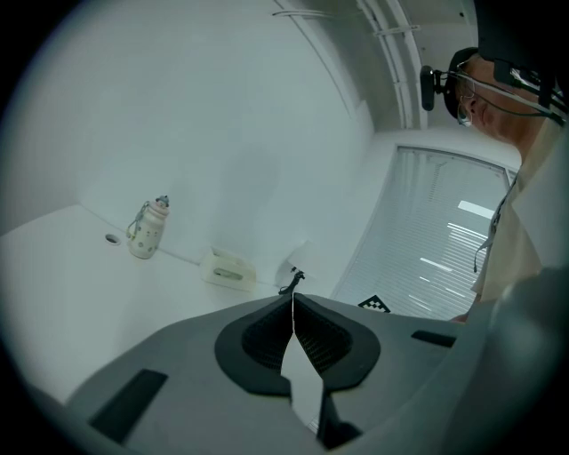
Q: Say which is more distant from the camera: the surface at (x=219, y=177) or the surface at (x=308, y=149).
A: surface at (x=308, y=149)
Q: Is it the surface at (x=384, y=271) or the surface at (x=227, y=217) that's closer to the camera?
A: surface at (x=227, y=217)
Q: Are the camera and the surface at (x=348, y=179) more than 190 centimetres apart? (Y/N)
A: N
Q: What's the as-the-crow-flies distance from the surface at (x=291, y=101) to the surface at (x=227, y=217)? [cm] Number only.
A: 68.2
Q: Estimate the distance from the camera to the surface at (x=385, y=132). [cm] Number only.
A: 106.4
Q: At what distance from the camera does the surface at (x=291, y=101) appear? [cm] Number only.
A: 56.8
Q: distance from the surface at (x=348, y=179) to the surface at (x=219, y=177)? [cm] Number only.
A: 98.4
